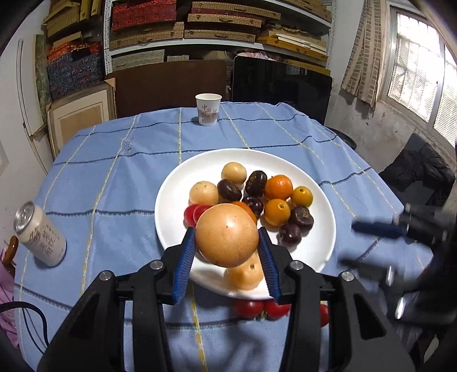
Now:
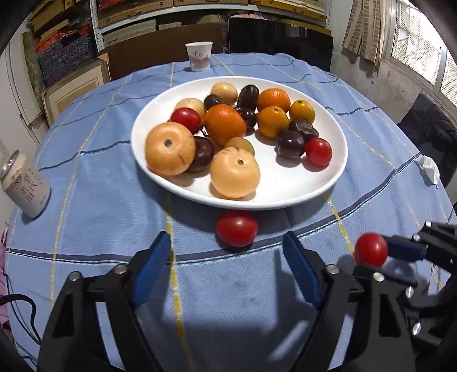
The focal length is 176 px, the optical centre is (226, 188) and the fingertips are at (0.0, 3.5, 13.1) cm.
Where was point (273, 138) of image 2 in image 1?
[275, 226]
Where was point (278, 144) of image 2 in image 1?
[280, 235]
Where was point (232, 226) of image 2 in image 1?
[245, 306]
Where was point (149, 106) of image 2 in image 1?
[166, 181]
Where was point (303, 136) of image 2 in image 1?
[301, 227]
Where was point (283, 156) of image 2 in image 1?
[284, 246]
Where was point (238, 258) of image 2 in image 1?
[246, 324]
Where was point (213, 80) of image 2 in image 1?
[223, 152]
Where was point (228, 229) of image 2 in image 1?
[242, 308]
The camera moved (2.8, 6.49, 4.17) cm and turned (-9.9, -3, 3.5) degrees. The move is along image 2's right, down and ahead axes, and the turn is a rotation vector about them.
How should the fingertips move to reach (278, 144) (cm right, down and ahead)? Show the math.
Same point in image 1: (280, 235)
Lens distortion: too large to triangulate
Depth ≈ 17.1 cm
Right of the camera ≈ 5.3 cm
Down from the camera ≈ -4.5 cm
Offset = (right, down, depth) - fingertips = (5.3, -4.5, 17.1) - (0.0, 3.5, 13.1) = (5.3, -8.0, 4.0) cm
Between the fingers? no
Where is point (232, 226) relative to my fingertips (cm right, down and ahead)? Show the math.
Same point in image 1: (245, 306)
Lens distortion: too large to triangulate
Depth ≈ 12.3 cm
Right of the camera = (x - centre x) · depth / focal length = (232 - 226) · 12.3 / 176 = 0.4 cm
Down from the camera = (y - centre y) · depth / focal length = (226 - 188) · 12.3 / 176 = 2.7 cm
Offset = (right, down, depth) - fingertips = (0.4, 2.7, 12.3) - (0.0, 3.5, 13.1) = (0.4, -0.8, -0.8) cm
Between the fingers? maybe
